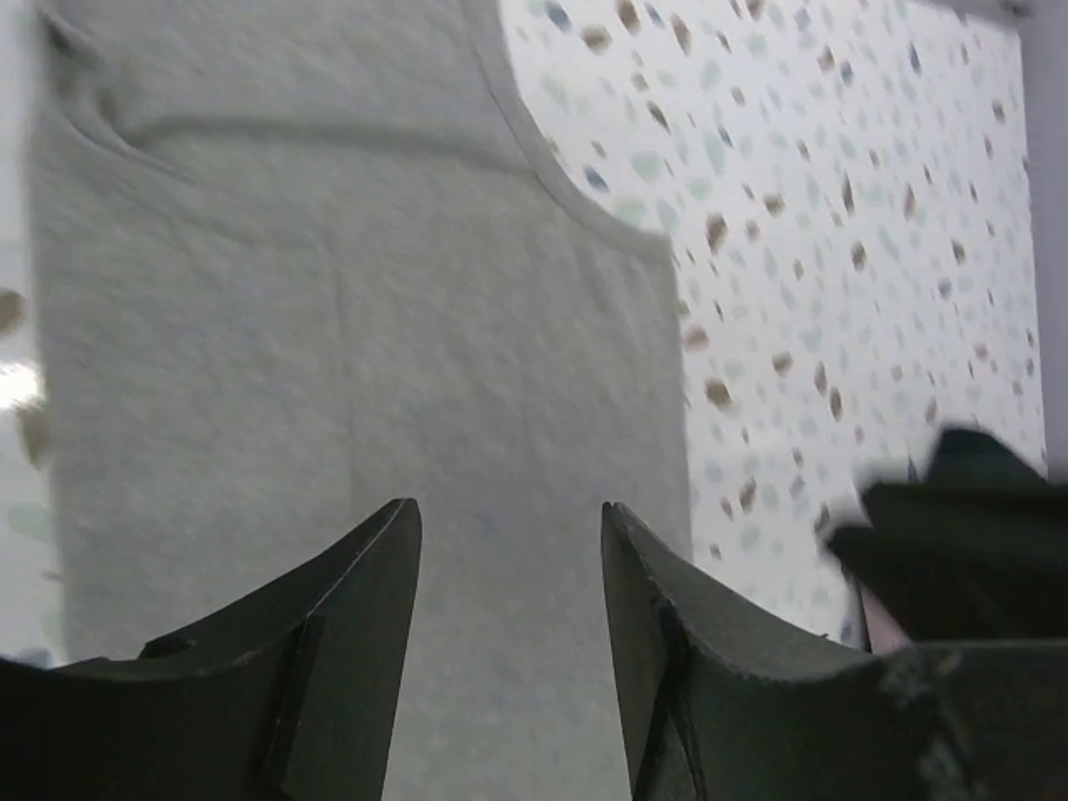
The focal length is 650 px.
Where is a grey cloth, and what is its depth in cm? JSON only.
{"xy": [331, 287], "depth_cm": 29.9}
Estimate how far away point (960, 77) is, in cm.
54.6
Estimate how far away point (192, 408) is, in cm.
27.1
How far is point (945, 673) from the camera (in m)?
0.033
